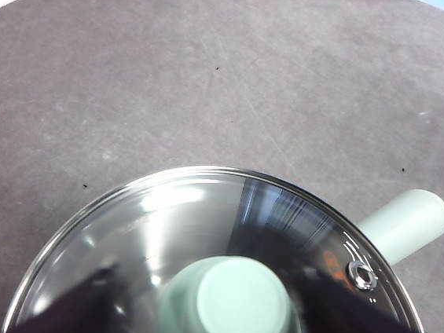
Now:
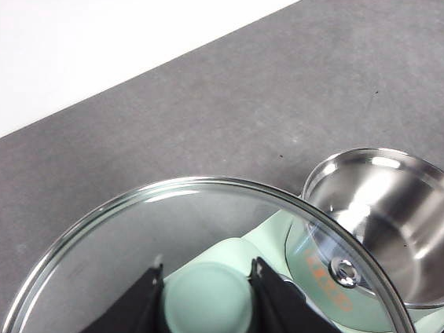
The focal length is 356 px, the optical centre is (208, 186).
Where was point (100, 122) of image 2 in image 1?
out of view
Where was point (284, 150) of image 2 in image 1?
[90, 175]
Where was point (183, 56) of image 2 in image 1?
out of view
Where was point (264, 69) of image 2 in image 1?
[56, 53]
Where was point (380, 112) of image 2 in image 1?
[225, 95]
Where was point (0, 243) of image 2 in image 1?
out of view
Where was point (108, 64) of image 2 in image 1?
out of view
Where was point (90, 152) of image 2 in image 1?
out of view
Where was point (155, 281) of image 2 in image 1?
on the gripper
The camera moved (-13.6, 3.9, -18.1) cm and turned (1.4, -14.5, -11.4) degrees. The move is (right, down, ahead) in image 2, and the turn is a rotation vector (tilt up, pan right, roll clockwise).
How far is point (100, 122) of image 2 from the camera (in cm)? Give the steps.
In image 1: out of view, so can't triangulate
Estimated depth ≈ 57.3 cm
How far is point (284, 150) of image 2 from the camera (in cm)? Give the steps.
In image 1: (90, 175)
Lens distortion: small
Corrected for the turn = (90, 175) rotated by (-1.4, 14.5, 11.4) degrees = (187, 171)
Parallax in x = 187 − 284 = -97 px
Pixels from centre = 187 − 208 = -21 px
Depth = (focal length × move right − pixels from centre × move ahead) ÷ parallax = (356 × (-13.6) − (-21) × (-18.1)) ÷ (-97) = (-4841.6 − 380.1) ÷ (-97) = -5221.7 ÷ (-97) = 53.8 cm
